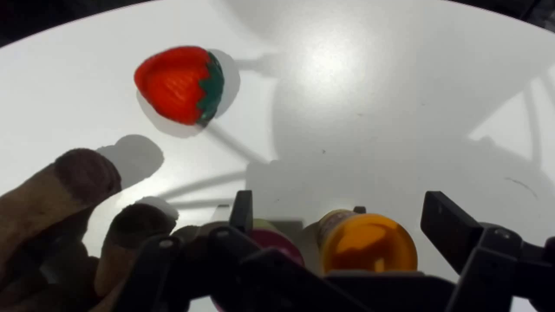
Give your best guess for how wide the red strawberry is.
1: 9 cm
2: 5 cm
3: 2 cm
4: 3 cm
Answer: 2
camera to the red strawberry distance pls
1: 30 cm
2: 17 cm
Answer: 2
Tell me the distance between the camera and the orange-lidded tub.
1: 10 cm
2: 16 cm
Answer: 2
